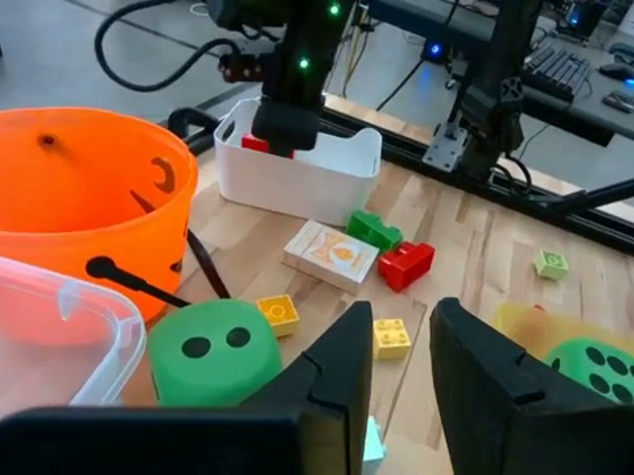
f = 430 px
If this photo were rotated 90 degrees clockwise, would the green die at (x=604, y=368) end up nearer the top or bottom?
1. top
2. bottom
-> 2
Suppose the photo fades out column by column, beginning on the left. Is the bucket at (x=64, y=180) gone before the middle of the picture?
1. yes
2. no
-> 1
